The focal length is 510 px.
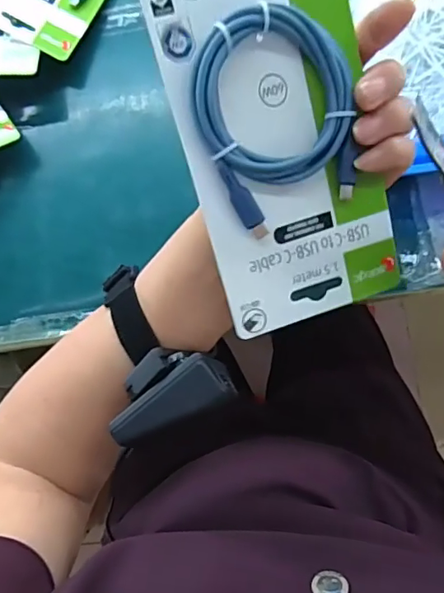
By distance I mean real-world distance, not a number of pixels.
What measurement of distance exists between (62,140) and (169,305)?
25.9cm

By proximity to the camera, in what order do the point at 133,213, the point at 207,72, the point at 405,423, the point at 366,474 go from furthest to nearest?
the point at 405,423 → the point at 133,213 → the point at 366,474 → the point at 207,72

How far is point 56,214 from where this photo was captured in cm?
46.1

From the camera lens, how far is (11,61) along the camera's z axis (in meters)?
0.462

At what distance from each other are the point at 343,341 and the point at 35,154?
0.383m

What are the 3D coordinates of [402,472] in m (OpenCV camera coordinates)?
(0.197, 0.192, 0.534)

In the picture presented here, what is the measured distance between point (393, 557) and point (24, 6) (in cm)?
52.1

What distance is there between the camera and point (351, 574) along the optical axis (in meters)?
0.248

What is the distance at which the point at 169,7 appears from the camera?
0.246 m

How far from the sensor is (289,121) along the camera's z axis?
0.266 m

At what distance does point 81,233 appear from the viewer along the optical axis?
1.489ft

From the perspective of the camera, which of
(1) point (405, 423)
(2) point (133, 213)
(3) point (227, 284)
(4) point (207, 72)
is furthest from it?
(1) point (405, 423)

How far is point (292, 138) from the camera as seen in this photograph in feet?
0.879

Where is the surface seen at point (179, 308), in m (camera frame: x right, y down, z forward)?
(-0.024, 0.008, 0.291)

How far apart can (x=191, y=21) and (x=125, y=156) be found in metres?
0.229

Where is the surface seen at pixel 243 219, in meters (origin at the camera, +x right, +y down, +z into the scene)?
(0.011, -0.038, 0.265)

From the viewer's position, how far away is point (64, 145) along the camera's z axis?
1.555ft

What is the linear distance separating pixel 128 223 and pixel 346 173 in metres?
0.236

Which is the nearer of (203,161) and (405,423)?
(203,161)

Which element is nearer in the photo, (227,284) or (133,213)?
(227,284)

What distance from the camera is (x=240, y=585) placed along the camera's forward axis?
0.749 feet

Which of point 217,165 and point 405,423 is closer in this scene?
point 217,165

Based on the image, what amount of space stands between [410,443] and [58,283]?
0.403 metres
